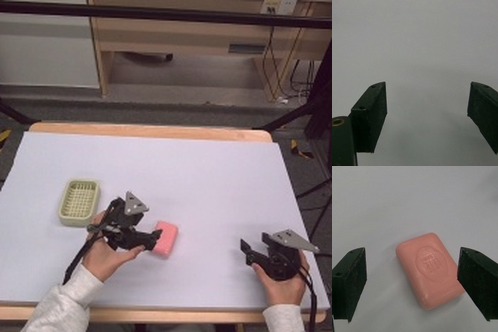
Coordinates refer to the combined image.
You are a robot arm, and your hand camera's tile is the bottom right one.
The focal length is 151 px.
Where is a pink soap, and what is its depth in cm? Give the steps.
Position in the image: (429, 270)
Edge pixels: (415, 237), (446, 302)
Size in pixels = sqrt((446 - 415)**2 + (302 - 237)**2) = 72 px
True size ~ 7.6 cm
Depth = focal length * true size / size in pixels = 151 * 7.6 / 72 = 15.9 cm
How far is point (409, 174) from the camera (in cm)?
27.0
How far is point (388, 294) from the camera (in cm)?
17.0
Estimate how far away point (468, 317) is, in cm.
16.0
